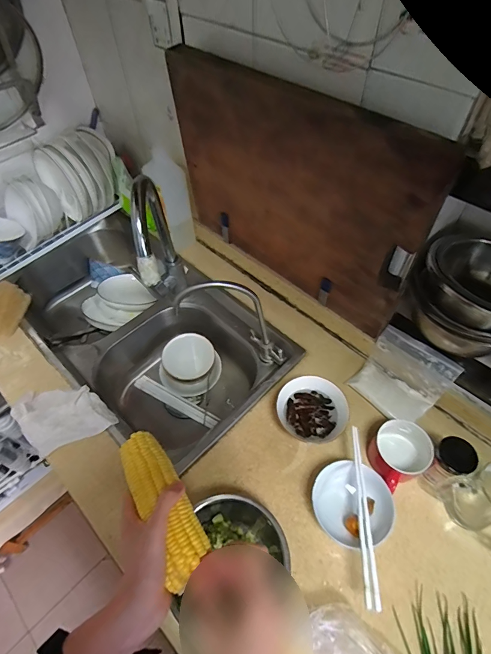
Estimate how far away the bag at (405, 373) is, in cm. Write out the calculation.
Edges: (377, 338), (450, 387)
Physical size ≈ 16.3 cm
Size in the image = √((450 − 377)² + (387 − 338)²) = 88 px
Focal length ≈ 360 px
Depth = focal length × physical size ÷ size in the image = 360 × 16.3 ÷ 88 = 66.7 cm
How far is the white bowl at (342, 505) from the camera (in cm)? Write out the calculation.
Edges: (351, 460), (351, 549)
Physical size ≈ 14.2 cm
Size in the image = 549 − 460 = 89 px
Depth = focal length × physical size ÷ size in the image = 360 × 14.2 ÷ 89 = 57.4 cm
